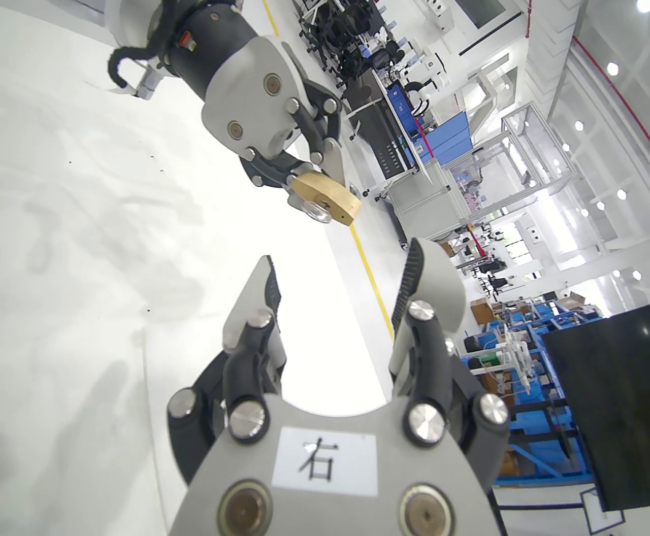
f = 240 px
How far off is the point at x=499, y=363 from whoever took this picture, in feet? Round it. 10
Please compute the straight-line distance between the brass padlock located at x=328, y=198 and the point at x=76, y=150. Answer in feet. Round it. 1
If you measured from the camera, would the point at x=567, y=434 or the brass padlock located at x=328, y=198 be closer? brass padlock located at x=328, y=198
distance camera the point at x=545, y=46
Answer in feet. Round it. 15
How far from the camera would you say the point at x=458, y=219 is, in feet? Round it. 10
